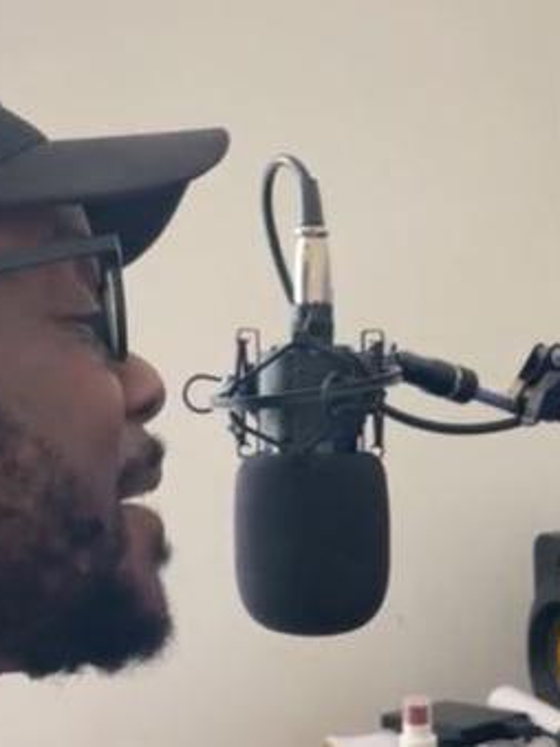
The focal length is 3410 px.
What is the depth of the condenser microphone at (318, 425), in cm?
155.5
